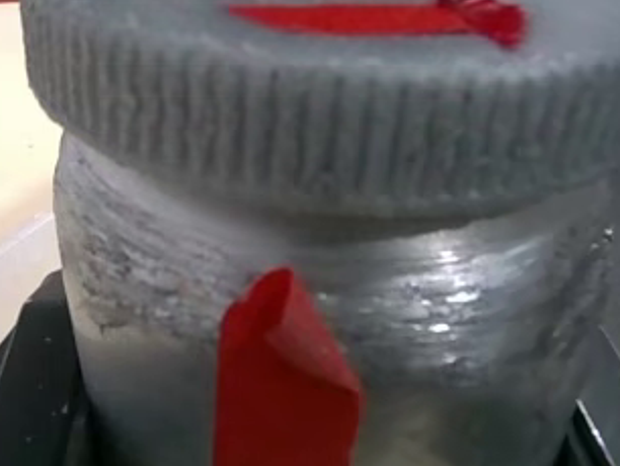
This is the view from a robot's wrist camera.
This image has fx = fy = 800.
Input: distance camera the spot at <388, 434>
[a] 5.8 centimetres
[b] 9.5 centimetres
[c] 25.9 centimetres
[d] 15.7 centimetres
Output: a
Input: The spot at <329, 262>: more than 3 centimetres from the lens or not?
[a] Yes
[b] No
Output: a
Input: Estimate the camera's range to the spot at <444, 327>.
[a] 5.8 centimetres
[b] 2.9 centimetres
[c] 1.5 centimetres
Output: a
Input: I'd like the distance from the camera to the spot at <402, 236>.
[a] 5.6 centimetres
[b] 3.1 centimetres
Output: a
